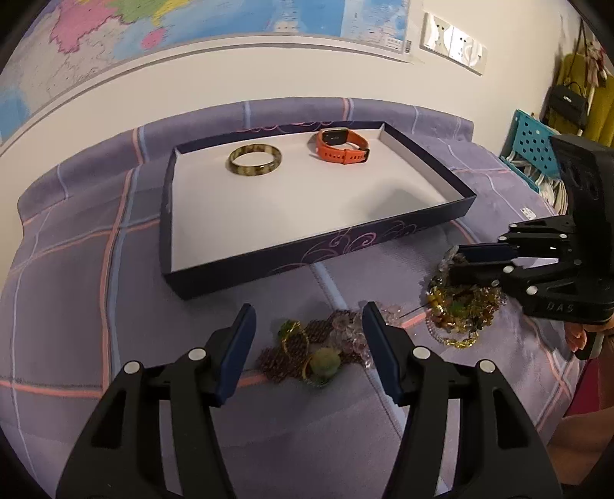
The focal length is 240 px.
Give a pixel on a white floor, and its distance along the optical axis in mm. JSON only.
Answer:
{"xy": [217, 217], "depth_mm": 192}

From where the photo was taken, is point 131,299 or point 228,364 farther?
point 131,299

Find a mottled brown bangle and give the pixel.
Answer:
[255,160]

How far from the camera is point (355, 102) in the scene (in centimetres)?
34.6

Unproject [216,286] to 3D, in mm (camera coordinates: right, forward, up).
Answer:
(-60, 145, -25)

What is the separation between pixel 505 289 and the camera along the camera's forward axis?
0.121m

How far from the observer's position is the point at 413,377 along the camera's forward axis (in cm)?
6.5

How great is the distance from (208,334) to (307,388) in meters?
0.067

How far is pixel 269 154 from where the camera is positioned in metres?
0.266

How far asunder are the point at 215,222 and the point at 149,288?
78mm

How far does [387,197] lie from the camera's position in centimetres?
23.1

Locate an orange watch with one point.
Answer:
[342,146]

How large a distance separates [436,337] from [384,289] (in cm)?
5.3

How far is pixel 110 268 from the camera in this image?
146 millimetres

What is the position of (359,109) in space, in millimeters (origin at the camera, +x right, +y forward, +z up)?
(88, 352, 240)

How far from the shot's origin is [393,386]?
2.60 inches

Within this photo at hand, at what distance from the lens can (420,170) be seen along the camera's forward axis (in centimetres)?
27.7

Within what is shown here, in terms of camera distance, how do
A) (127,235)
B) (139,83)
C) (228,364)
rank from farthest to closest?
(139,83), (127,235), (228,364)

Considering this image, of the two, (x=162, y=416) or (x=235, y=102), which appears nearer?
(x=162, y=416)

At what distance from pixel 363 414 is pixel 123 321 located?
0.168 meters
